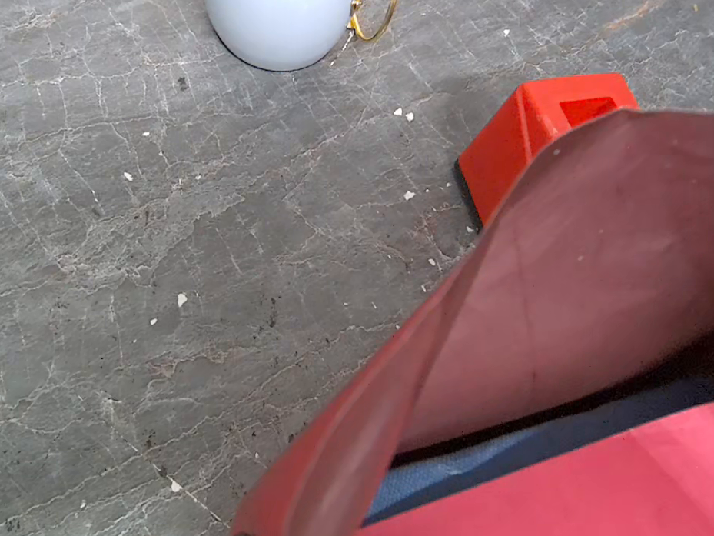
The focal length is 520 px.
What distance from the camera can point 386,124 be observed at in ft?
1.029

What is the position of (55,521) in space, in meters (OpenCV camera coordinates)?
(-0.121, 0.095, 0.186)

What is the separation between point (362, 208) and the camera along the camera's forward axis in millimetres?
286

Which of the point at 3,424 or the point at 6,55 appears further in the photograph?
the point at 6,55

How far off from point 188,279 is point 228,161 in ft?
0.222

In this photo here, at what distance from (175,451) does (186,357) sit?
0.039 m

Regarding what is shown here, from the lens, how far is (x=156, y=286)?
23.4cm

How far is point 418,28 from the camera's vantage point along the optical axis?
1.156 feet

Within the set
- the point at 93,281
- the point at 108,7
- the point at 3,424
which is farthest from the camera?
the point at 108,7

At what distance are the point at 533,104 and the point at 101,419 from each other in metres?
0.235

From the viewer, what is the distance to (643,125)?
0.093 meters

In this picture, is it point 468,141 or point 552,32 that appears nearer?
point 468,141

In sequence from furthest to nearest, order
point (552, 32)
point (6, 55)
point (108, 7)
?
1. point (552, 32)
2. point (108, 7)
3. point (6, 55)

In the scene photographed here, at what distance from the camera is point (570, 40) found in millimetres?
390

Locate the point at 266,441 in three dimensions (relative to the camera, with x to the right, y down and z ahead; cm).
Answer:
(-4.2, 7.2, 22.4)

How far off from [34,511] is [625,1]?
1.589ft

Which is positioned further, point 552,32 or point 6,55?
point 552,32

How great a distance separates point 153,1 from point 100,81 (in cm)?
6.5

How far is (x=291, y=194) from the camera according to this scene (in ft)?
0.904

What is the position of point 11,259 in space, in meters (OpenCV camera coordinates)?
(-0.162, -0.004, 0.216)

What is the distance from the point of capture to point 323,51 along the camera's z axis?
30.1 centimetres

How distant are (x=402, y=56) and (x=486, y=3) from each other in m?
0.087

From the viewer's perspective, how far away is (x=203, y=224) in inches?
9.99
